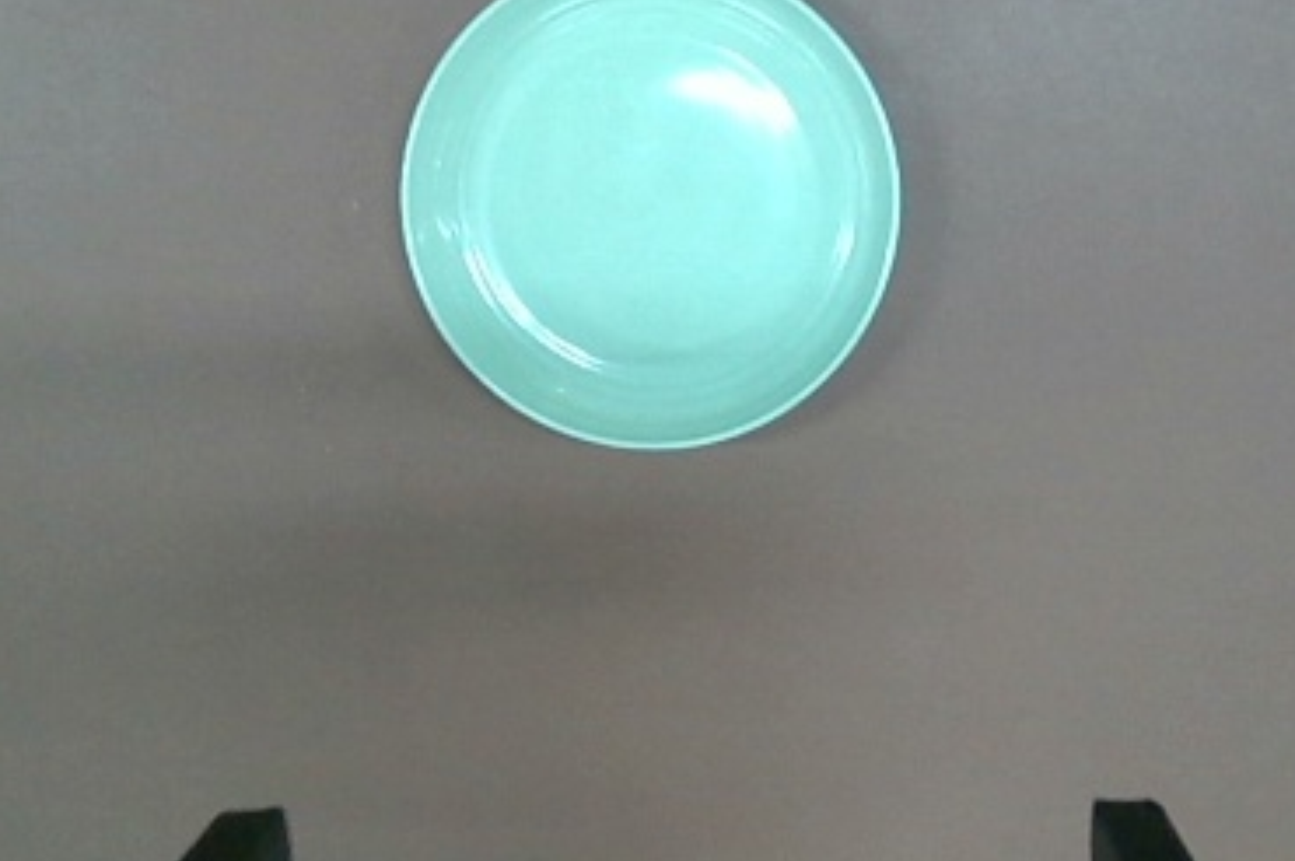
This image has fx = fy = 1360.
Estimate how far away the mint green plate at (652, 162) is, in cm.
54.2
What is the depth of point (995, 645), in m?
0.585
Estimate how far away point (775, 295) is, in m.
0.560
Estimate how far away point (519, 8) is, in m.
0.532
